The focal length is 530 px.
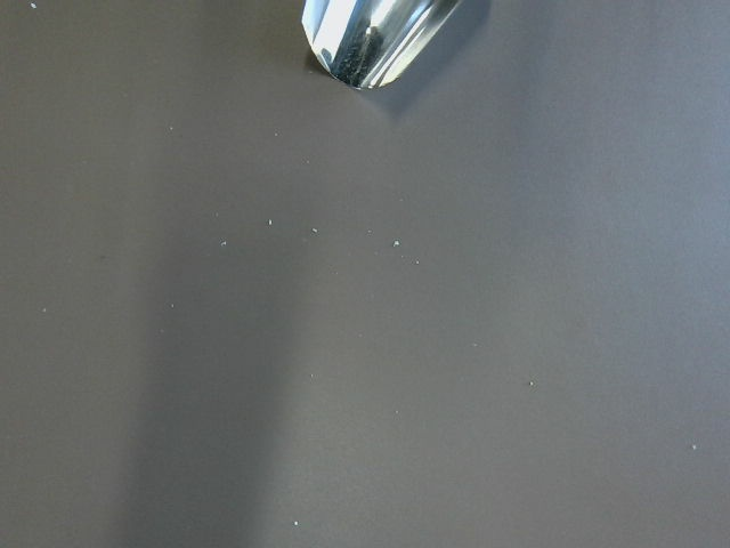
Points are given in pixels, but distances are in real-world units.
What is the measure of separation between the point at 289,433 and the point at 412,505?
9.1 cm

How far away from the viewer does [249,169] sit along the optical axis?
1.097 feet

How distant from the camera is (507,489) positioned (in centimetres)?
33.5

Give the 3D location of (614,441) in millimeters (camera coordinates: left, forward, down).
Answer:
(-157, 333, 107)

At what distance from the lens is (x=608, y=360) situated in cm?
33.3

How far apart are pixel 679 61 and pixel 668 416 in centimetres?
22.3

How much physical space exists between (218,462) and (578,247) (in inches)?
10.50

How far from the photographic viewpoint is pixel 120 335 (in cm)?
33.7

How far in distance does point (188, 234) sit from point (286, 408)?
0.127m

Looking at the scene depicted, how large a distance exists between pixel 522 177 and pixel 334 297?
14.1 cm

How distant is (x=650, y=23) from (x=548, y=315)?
19.4 centimetres

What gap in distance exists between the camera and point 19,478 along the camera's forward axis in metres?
0.340

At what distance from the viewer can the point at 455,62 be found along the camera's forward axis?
0.331 m

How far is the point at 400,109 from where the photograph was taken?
1.090 ft

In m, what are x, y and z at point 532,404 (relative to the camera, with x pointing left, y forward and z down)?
(-0.105, 0.334, 0.084)

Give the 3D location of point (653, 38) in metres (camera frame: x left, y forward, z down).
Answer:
(-0.179, 0.329, -0.147)

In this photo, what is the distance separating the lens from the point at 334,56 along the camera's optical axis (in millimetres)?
319

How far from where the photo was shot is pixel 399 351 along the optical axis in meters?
0.335
